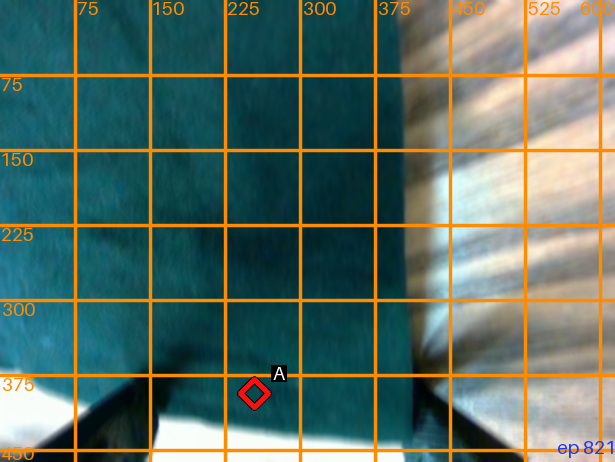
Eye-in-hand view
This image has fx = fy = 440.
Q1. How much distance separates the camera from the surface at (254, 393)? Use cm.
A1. roughly 10.2 cm

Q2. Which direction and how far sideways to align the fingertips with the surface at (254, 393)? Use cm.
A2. left 0.5 cm

